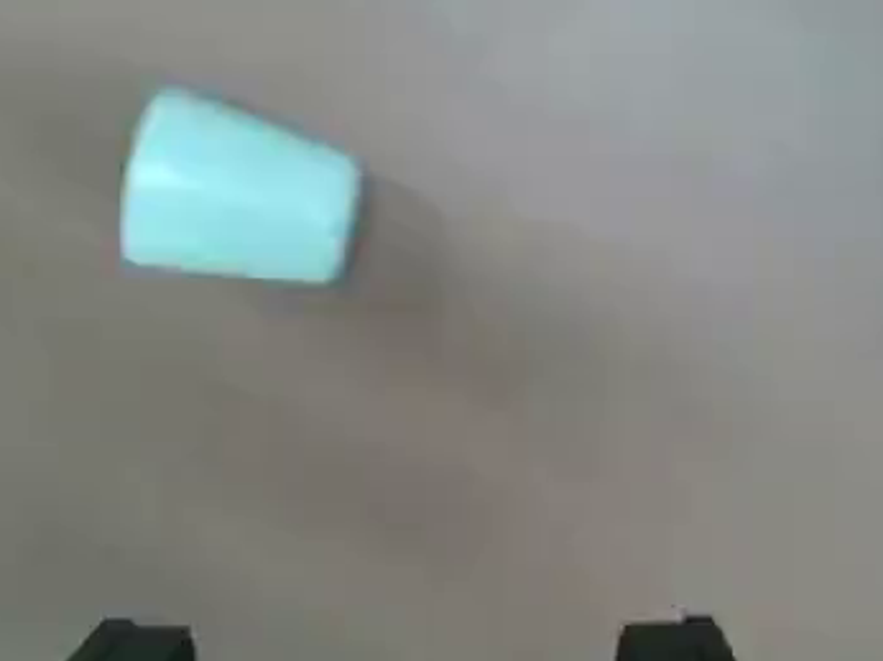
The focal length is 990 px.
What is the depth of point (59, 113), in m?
0.45
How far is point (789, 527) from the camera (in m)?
0.47
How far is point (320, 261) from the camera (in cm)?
40.5
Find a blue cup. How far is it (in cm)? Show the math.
Location: (230, 192)
Endpoints: (125, 172), (354, 210)
Span in pixels = √((354 − 125)² + (210 − 172)²) = 232 px
Physical span ≈ 9.0 cm
Distance from the camera = focal length × physical span / span in pixels = 990 × 9.0 / 232 = 38.4 cm
